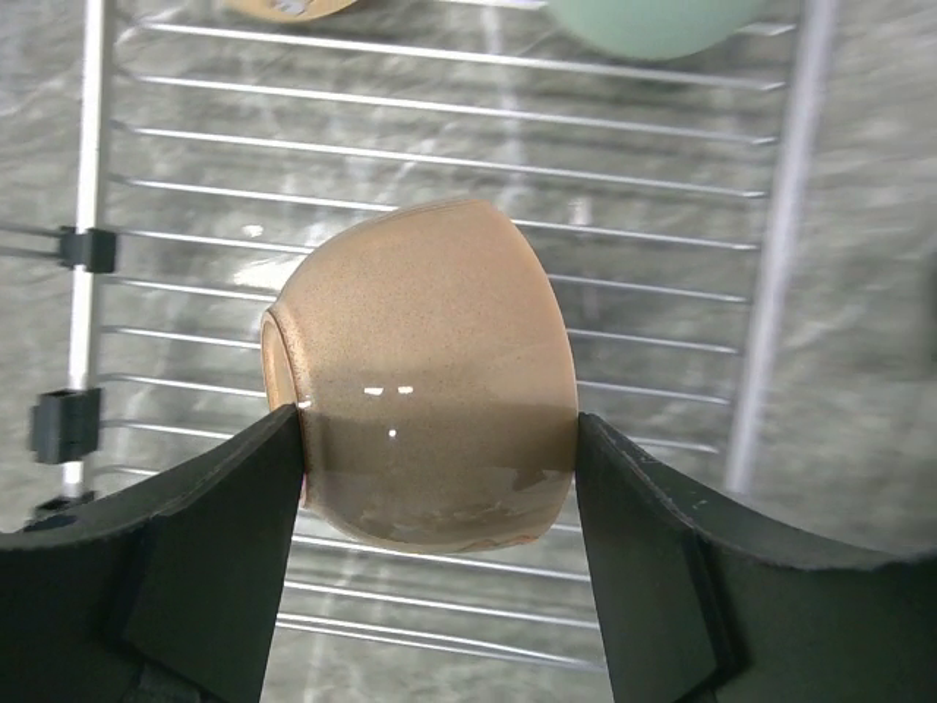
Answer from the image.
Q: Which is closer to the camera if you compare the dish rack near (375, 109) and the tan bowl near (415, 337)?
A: The tan bowl.
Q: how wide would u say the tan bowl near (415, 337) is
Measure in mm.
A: 66 millimeters.
